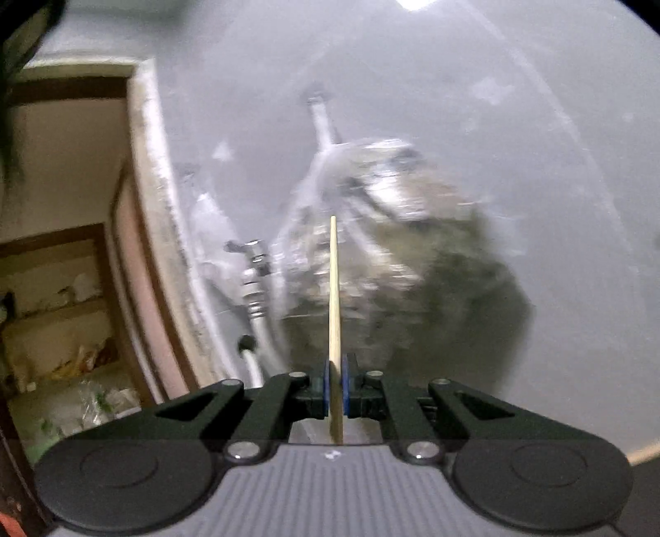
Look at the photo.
### please estimate depth for point (402, 127)
332 millimetres

### I'm trying to tell which is farther from the camera, point (448, 210) or point (377, 95).
Point (377, 95)

### distance from camera to point (490, 403)?
71 millimetres

### i need the depth for point (251, 369)
507 millimetres

### Given 200 millimetres, is point (560, 390) nearer the camera than that?
No

